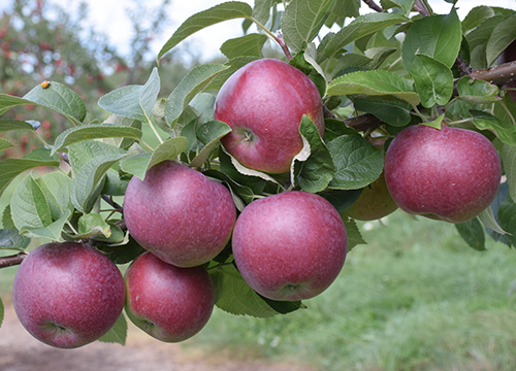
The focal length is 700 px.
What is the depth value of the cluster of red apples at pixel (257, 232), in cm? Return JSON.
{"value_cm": 46.7}

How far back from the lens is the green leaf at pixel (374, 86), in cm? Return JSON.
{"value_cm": 46.5}

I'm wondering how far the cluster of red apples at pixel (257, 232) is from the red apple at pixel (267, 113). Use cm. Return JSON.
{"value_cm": 8.0}

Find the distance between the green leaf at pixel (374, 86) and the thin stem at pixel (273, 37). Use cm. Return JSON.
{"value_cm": 9.8}

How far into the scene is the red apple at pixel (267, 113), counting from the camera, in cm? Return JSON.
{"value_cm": 47.4}

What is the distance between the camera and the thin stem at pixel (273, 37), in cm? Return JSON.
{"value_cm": 52.4}

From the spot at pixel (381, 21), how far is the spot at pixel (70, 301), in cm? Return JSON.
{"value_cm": 29.4}

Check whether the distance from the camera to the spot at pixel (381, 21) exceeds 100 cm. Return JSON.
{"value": false}

